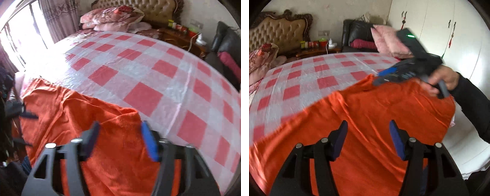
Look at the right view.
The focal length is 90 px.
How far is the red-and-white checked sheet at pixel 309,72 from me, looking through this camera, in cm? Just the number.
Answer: 28.2
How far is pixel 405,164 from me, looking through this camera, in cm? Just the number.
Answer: 11.9
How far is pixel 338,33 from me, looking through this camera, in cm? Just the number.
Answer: 114.1
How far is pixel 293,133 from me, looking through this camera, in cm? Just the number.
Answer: 11.6
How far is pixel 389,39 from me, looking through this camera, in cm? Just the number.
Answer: 82.9
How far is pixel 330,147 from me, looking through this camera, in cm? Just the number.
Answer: 6.7
